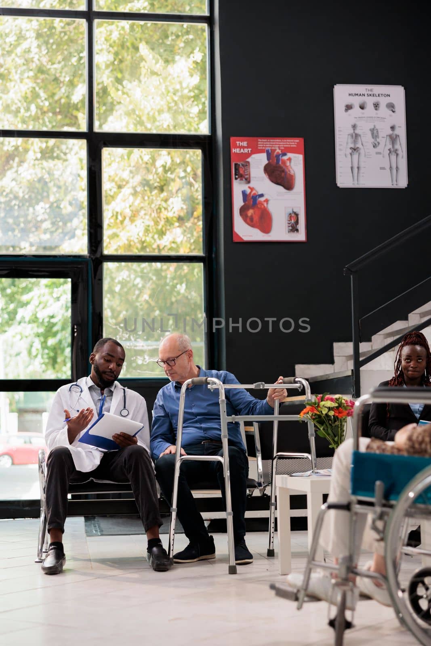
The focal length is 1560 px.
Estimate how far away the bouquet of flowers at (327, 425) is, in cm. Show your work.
Opposite edges: (305, 406), (343, 441)
Real size ≈ 22.7 cm
Size in the image = sqrt((343 - 305)^2 + (441 - 406)^2) = 52 px
Distance from the camera = focal length * real size / size in the image = 1560 * 22.7 / 52 = 681.0 cm
